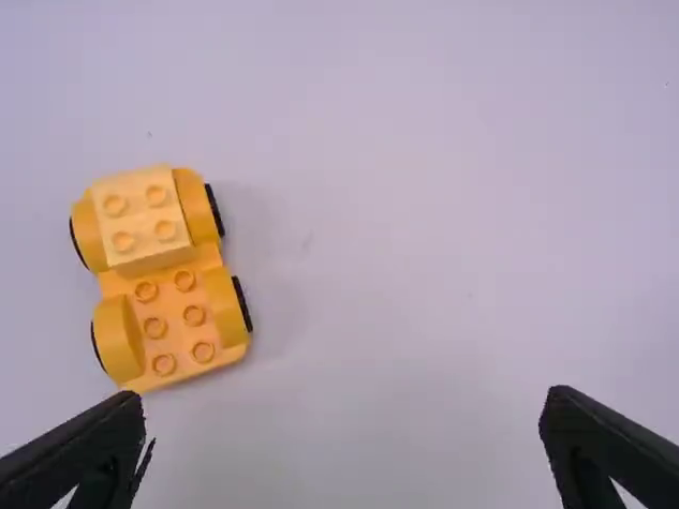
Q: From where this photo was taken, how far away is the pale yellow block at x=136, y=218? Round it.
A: 17 cm
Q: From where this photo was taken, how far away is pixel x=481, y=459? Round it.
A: 20 cm
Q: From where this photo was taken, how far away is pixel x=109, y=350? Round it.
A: 16 cm
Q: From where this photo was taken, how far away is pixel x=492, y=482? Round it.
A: 19 cm
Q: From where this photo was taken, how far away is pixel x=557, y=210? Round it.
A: 25 cm
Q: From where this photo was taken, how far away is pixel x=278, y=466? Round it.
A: 18 cm
